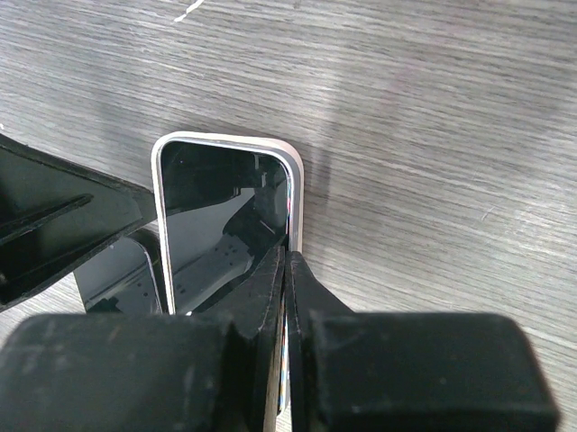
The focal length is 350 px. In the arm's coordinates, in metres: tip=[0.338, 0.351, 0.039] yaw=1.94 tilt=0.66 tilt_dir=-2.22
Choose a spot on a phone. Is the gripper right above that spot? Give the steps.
Phone: pixel (229, 189)
Going straight down, the gripper lands at: (298, 243)
Error right in the picture ≈ -0.031 m
Error up in the picture ≈ 0.025 m
Picture right, in the arm's axes = (cos(yaw), sin(yaw)) = (cos(1.94), sin(1.94)) = (-0.361, 0.933)
Picture up, in the arm's axes = (-sin(yaw), cos(yaw)) = (-0.933, -0.361)
Move = error right × picture right + error up × picture up = -0.031 × (-0.361, 0.933) + 0.025 × (-0.933, -0.361) = (-0.012, -0.038) m
Target = tip + move = (0.338, 0.351) + (-0.012, -0.038) = (0.326, 0.313) m
Length of the move = √((-0.012)² + (-0.038)²) = 0.040 m
Lined up (within 0.02 m)? 0.040 ≥ 0.02, so no
